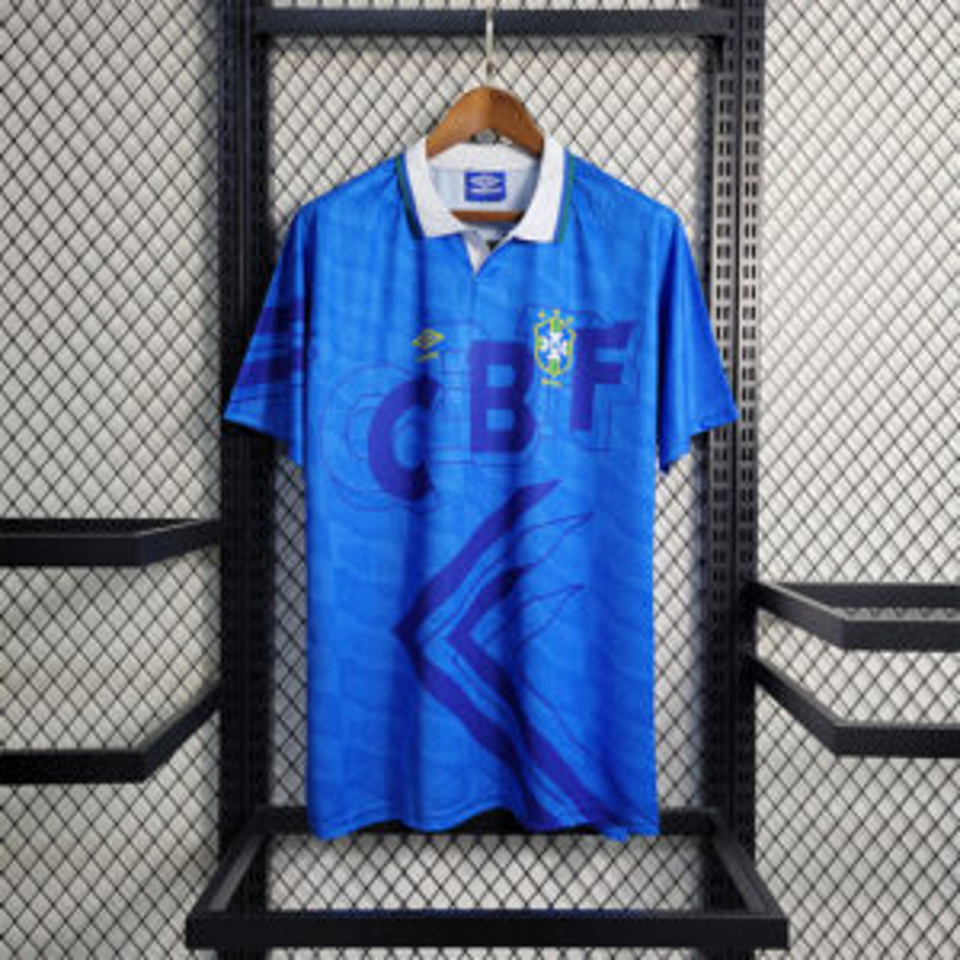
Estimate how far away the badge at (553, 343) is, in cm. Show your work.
Opposite edges: (553, 309), (553, 386)
Actual size ≈ 8.6 cm
Size in the image = 386 - 309 = 77 px
Focal length ≈ 960 px
Depth = focal length · actual size / size in the image = 960 · 8.6 / 77 = 107.2 cm
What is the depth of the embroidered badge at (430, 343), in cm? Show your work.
Opposite edges: (427, 328), (427, 361)
Actual size ≈ 3.8 cm
Size in the image = 361 - 328 = 33 px
Depth = focal length · actual size / size in the image = 960 · 3.8 / 33 = 110.5 cm
